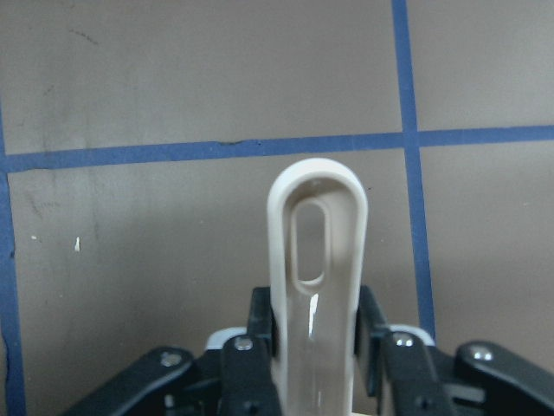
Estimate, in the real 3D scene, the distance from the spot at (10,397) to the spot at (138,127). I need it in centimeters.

Roughly 16.3 cm in a straight line.

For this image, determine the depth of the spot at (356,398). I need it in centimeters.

That's 23.9 cm.

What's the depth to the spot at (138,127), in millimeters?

Estimated at 230 mm.

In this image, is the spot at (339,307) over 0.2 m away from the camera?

No.

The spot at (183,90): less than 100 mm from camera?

No.

